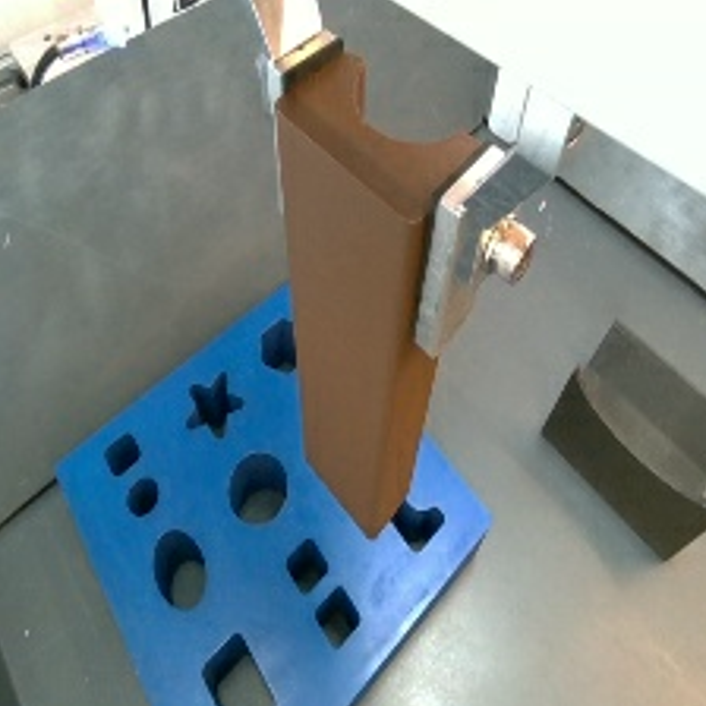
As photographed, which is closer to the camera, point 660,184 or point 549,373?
point 549,373

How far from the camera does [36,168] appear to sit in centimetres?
37.4

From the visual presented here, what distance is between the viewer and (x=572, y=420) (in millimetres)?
407

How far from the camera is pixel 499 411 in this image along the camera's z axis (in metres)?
0.452

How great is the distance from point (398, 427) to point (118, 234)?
1.101 ft

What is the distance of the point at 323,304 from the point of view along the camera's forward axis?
0.155m

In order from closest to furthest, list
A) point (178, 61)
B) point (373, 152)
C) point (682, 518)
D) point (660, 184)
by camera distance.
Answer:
point (373, 152) < point (682, 518) < point (178, 61) < point (660, 184)

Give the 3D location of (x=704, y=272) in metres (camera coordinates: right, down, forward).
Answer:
(0.366, -0.063, 0.521)

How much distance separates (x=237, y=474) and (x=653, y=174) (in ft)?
1.571

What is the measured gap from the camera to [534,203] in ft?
1.915

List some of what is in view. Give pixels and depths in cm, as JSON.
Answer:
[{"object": "blue board", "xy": [140, 546], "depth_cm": 33.1}]

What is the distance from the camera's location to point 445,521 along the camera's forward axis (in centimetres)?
35.0

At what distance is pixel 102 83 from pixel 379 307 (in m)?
0.376

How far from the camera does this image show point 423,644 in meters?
0.360

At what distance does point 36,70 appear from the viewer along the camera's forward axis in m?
0.618

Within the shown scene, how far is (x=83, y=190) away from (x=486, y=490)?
15.01 inches

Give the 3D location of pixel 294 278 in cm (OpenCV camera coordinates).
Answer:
(-1.9, -1.8, 16.1)

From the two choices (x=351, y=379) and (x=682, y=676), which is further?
(x=682, y=676)
